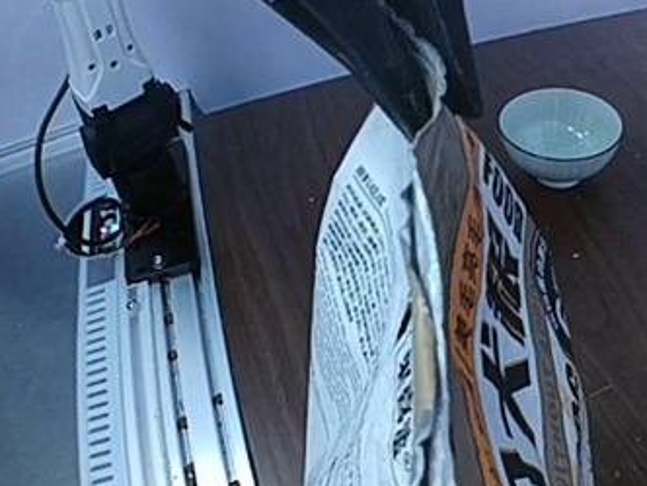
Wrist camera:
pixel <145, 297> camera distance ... 57 centimeters
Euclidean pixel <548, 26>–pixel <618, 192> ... 33 centimeters
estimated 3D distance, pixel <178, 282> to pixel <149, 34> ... 33 centimeters
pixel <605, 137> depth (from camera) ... 54 centimeters
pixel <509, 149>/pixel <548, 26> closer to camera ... pixel <509, 149>
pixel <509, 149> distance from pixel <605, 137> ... 9 centimeters
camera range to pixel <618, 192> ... 55 centimeters
